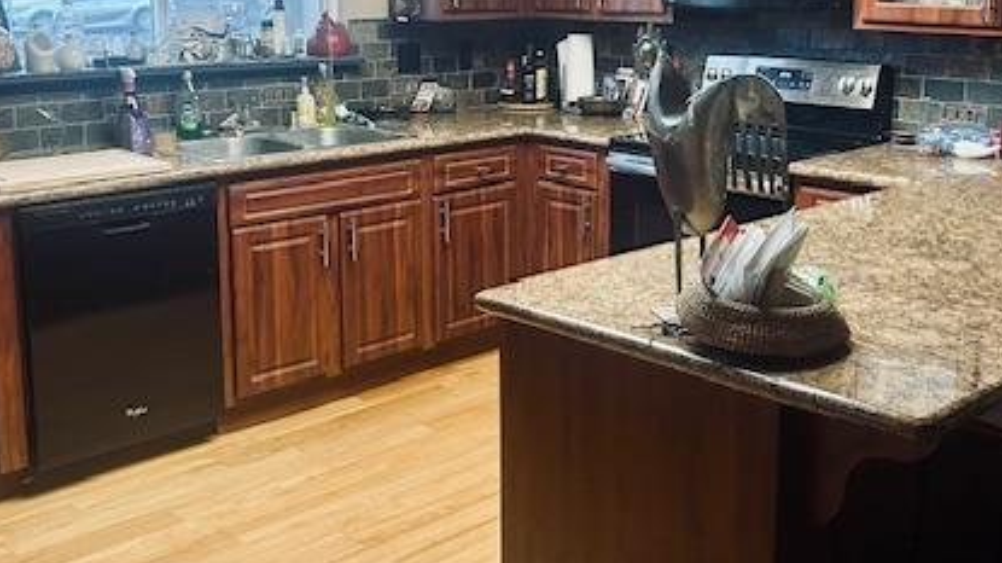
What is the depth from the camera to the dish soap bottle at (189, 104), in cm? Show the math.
Edges: (188, 68), (191, 139)
Real span across the view ≈ 24.9 cm
Span in the image = √((191 - 188)² + (139 - 68)²) = 71 px
Focal length ≈ 1160 px
Distance from the camera = focal length × real span / span in the image = 1160 × 24.9 / 71 = 406.8 cm
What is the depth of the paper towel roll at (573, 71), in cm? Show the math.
Edges: (572, 33), (575, 104)
Real span across the view ≈ 29.8 cm
Span in the image = √((575 - 572)² + (104 - 33)²) = 71 px
Distance from the camera = focal length × real span / span in the image = 1160 × 29.8 / 71 = 486.9 cm
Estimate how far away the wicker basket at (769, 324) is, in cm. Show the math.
Edges: (680, 329), (844, 315)
Real span across the view ≈ 24.6 cm
Span in the image = √((844 - 680)² + (329 - 315)²) = 165 px
Distance from the camera = focal length × real span / span in the image = 1160 × 24.6 / 165 = 172.9 cm
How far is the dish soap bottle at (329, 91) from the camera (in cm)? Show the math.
Edges: (324, 64), (329, 126)
Real span across the view ≈ 23.6 cm
Span in the image = √((329 - 324)² + (126 - 64)²) = 62 px
Distance from the camera = focal length × real span / span in the image = 1160 × 23.6 / 62 = 441.5 cm
